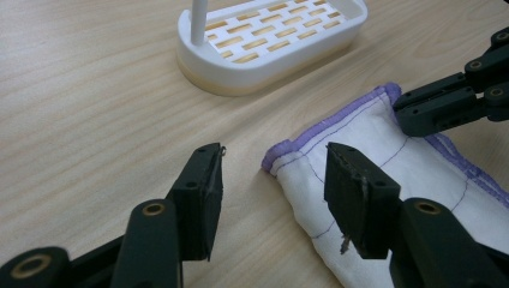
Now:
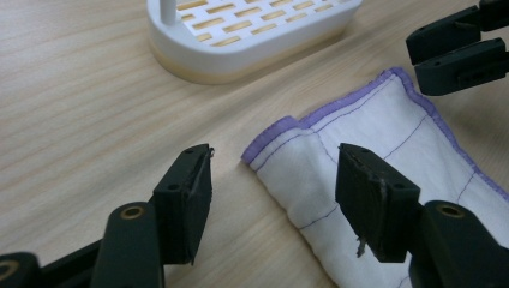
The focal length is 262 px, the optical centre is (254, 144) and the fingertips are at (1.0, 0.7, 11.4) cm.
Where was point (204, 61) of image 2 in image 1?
[227, 76]
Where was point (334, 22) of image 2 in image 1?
[341, 37]
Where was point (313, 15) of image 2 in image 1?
[323, 32]
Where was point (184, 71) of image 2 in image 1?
[209, 85]
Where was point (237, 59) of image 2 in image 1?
[255, 74]
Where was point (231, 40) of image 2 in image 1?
[249, 56]
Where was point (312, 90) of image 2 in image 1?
[324, 99]
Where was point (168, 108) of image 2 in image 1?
[196, 118]
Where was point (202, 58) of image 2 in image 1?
[225, 73]
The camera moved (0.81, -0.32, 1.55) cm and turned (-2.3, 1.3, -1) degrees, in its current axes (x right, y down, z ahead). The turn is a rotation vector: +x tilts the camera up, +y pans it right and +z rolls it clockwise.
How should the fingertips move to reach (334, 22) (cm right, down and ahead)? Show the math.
In image 1: (341, 37)
Lens distortion: small
Corrected for the turn = (341, 37) rotated by (2.3, -1.3, 1) degrees = (338, 27)
Disparity in y = 27 - 22 = 5 px, too small to triangulate
Depth by eye ~ 18.4 cm
Right of the camera ~ 5.7 cm
Down from the camera ~ -8.7 cm
From the fingertips = (right, down, depth) - fingertips = (5.7, -8.7, 18.4) - (1.0, 0.7, 11.4) = (4.7, -9.4, 7.0) cm
Between the fingers? no
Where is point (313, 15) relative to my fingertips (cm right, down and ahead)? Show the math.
In image 1: (323, 32)
Lens distortion: small
Corrected for the turn = (323, 32) rotated by (2.3, -1.3, 1) degrees = (320, 21)
Disparity in x = 320 - 313 = 7 px, too small to triangulate
Depth by eye ~ 16.9 cm
Right of the camera = (x - centre x) * depth / focal length = (313 - 254) * 16.9 / 262 = 3.8 cm
Down from the camera = (y - centre y) * depth / focal length = (15 - 144) * 16.9 / 262 = -8.3 cm
From the fingertips = (right, down, depth) - fingertips = (3.8, -8.3, 16.9) - (1.0, 0.7, 11.4) = (2.8, -9.0, 5.5) cm
Between the fingers? no
